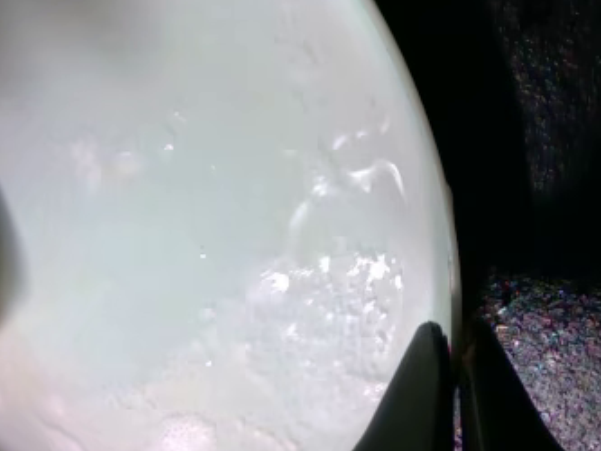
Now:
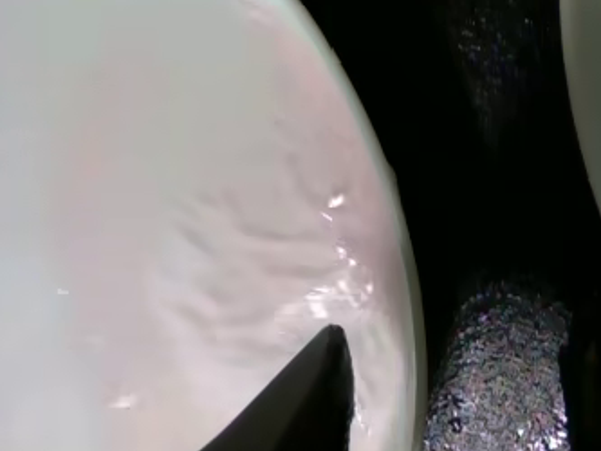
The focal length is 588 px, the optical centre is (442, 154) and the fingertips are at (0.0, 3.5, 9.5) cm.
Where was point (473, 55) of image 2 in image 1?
[569, 72]
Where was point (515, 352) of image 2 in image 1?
[592, 366]
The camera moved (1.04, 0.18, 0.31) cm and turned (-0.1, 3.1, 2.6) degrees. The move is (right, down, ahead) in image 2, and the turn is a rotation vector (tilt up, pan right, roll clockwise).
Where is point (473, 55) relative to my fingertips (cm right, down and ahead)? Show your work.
Match in image 1: (569, 72)
Lens distortion: small
With the camera's turn undone = (569, 72) rotated by (0.1, -3.1, -2.6) degrees = (532, 67)
Disparity in x = 532 - 473 = 59 px
Pixels from centre = 532 - 442 = 90 px
Depth = (focal length · move right - pixels from centre · move ahead) / disparity = (588 · 1.04 - 90 · 0.31) / 59 = (611.52 - 27.9) / 59 = 583.62 / 59 = 9.9 cm
Right of the camera = (x - centre x) · depth / focal length = (473 - 442) · 9.9 / 588 = 0.5 cm
Down from the camera = (y - centre y) · depth / focal length = (55 - 154) · 9.9 / 588 = -1.7 cm
Offset = (right, down, depth) - fingertips = (0.5, -1.7, 9.9) - (0.0, 3.5, 9.5) = (0.5, -5.2, 0.4) cm
Is that point where the fingertips would close? no
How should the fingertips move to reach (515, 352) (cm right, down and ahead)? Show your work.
Match in image 1: (592, 366)
Lens distortion: small
With the camera's turn undone = (592, 366) rotated by (0.1, -3.1, -2.6) degrees = (568, 356)
Disparity in x = 568 - 515 = 53 px
Pixels from centre = 568 - 442 = 126 px
Depth = (focal length · move right - pixels from centre · move ahead) / disparity = (588 · 1.04 - 126 · 0.31) / 53 = (611.52 - 39.06) / 53 = 572.46 / 53 = 10.8 cm
Right of the camera = (x - centre x) · depth / focal length = (515 - 442) · 10.8 / 588 = 1.3 cm
Down from the camera = (y - centre y) · depth / focal length = (352 - 154) · 10.8 / 588 = 3.6 cm
Offset = (right, down, depth) - fingertips = (1.3, 3.6, 10.8) - (0.0, 3.5, 9.5) = (1.3, 0.1, 1.3) cm
Is that point where the fingertips would close? maybe
